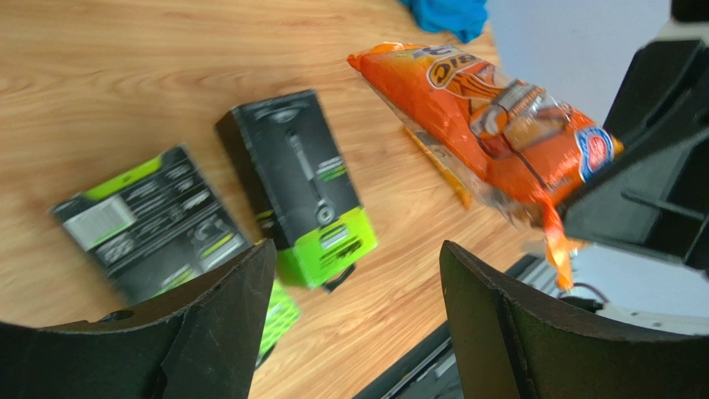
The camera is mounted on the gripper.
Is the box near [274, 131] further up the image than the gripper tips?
Yes.
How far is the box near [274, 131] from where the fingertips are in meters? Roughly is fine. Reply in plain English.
Right now, the box near [274, 131] is 0.22 metres from the gripper tips.
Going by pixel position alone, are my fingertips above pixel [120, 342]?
Yes.
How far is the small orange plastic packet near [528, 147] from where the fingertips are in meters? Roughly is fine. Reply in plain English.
Right now, the small orange plastic packet near [528, 147] is 0.08 metres from the gripper tips.
